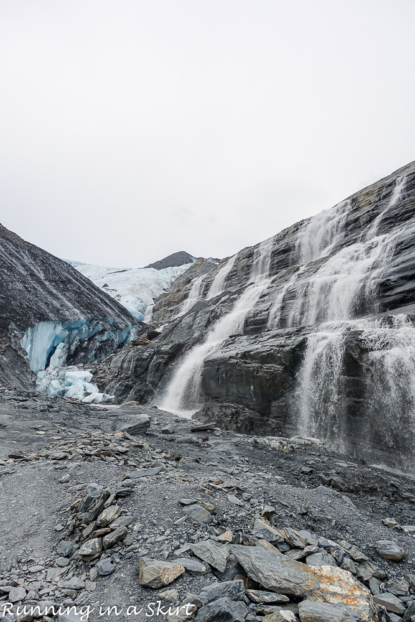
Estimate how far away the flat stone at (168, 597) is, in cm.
261.9
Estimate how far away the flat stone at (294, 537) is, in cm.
381.1
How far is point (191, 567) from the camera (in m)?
2.992
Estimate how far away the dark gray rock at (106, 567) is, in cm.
297.7
